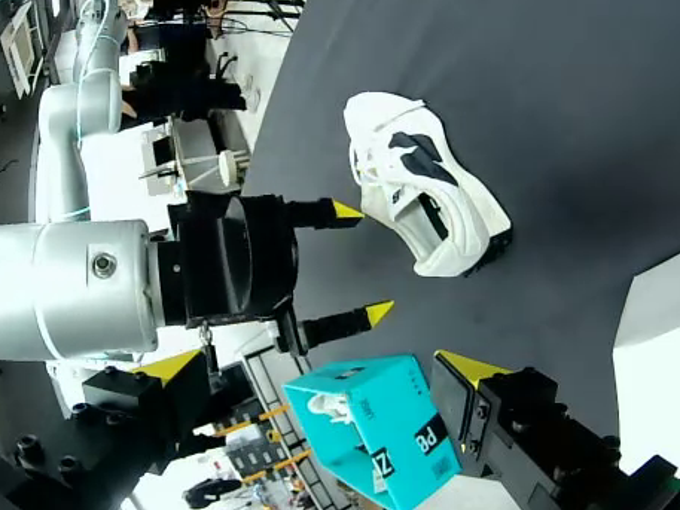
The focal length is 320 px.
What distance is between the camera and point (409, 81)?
14.67 inches

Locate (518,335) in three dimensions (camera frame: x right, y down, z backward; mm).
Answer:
(229, 105, -347)

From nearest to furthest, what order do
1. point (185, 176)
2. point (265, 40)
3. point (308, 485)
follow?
point (265, 40) < point (308, 485) < point (185, 176)

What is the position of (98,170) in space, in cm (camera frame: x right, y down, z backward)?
(-294.9, -100.9, -292.1)

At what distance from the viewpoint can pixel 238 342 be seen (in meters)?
3.17

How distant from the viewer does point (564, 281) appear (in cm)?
28.0

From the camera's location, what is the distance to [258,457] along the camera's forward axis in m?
2.39

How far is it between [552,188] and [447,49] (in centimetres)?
20.5

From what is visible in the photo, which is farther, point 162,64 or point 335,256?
point 162,64

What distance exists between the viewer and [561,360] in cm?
29.6

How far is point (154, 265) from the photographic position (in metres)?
0.18

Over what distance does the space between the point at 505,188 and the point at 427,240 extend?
0.11m

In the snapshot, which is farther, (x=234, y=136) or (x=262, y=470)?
(x=234, y=136)

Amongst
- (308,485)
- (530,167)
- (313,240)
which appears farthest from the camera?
(308,485)

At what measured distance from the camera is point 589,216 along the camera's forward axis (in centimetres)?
23.8

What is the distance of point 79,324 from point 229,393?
9.096 ft

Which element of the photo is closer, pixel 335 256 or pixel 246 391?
pixel 335 256

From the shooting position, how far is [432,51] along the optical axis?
0.32m

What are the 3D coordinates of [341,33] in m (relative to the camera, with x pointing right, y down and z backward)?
(0.008, -0.375, -0.438)

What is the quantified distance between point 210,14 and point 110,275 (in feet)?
4.59

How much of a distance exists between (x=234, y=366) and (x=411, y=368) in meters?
2.51

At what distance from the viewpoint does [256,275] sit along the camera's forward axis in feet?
0.55

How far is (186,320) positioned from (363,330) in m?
0.14
